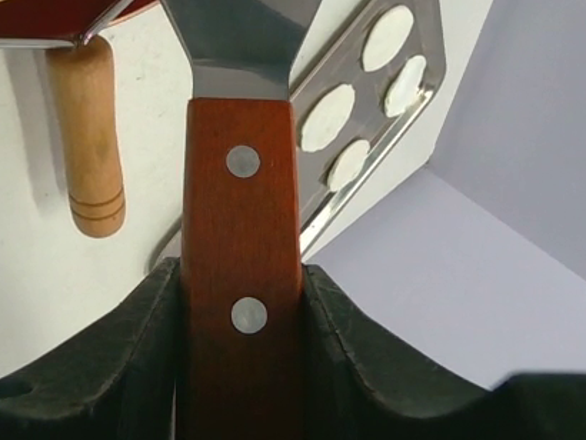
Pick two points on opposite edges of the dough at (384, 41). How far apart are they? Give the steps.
True size: about 6.3 cm
Endpoints: (367, 71), (405, 5)
Apparent size = sqrt((405 - 367)^2 + (71 - 5)^2) = 76 px
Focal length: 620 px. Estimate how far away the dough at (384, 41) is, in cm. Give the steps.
Depth = focal length * true size / apparent size = 620 * 6.3 / 76 = 51.4 cm
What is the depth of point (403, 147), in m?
0.778
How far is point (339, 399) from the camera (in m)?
0.066
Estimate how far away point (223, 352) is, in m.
0.112
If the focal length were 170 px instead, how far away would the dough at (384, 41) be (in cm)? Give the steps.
Depth = focal length * true size / apparent size = 170 * 6.3 / 76 = 14.1 cm
